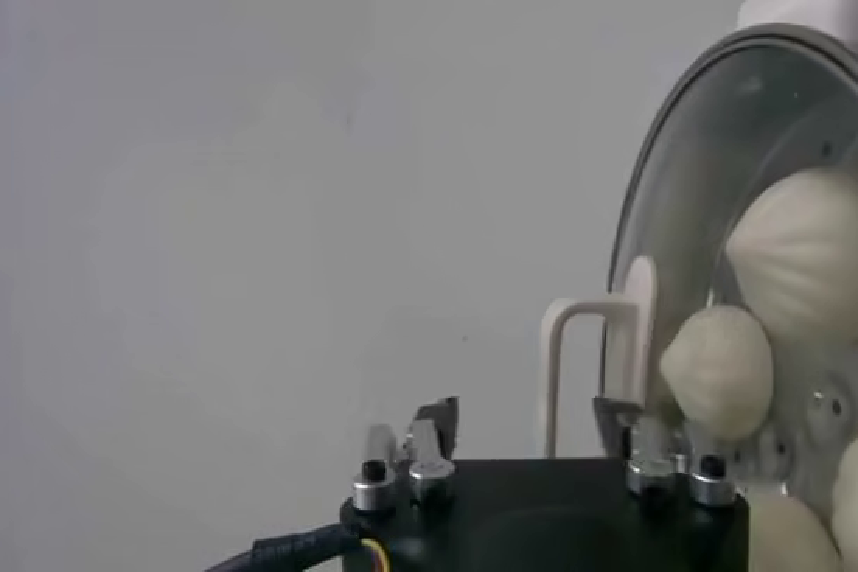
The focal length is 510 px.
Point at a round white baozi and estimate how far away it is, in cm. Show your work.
Location: (718, 352)
Endpoints: (693, 316), (753, 429)
Apparent span = √((753 - 693)² + (429 - 316)²) = 128 px
True span ≈ 6.9 cm
Distance = focal length · true span / apparent span = 510 · 6.9 / 128 = 27.5 cm
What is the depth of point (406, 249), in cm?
55.0
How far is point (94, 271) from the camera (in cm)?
54.4
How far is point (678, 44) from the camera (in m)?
0.515
